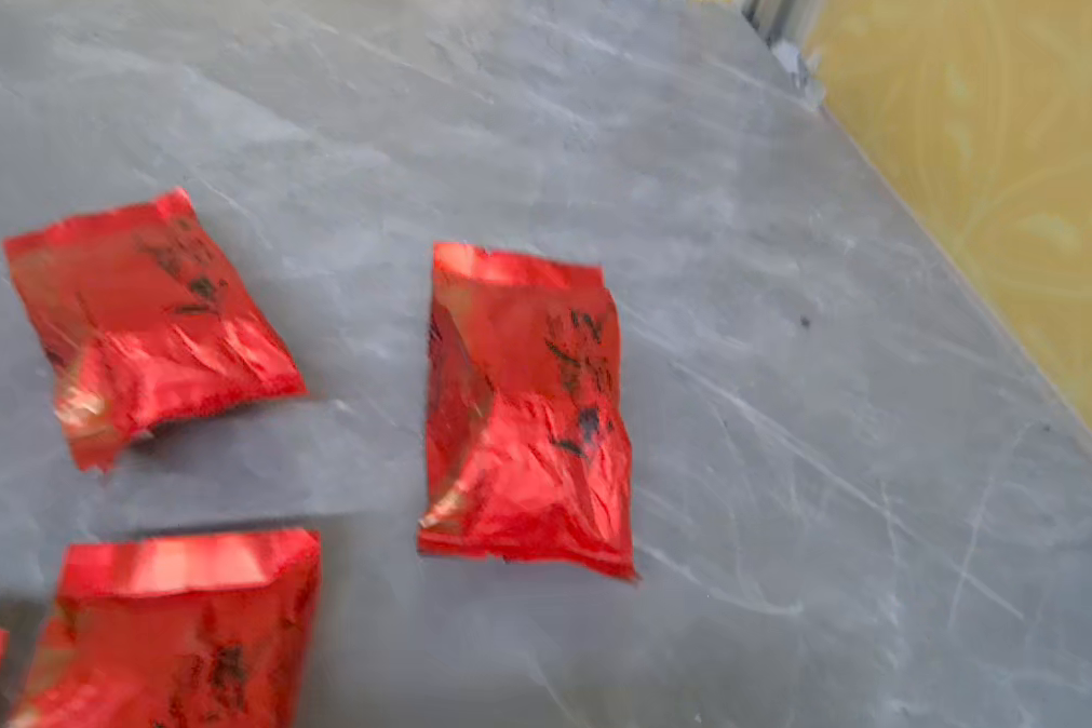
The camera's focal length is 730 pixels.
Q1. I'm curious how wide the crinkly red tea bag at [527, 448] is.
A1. To grasp the crinkly red tea bag at [527, 448], the gripper must open about 5.2 centimetres.

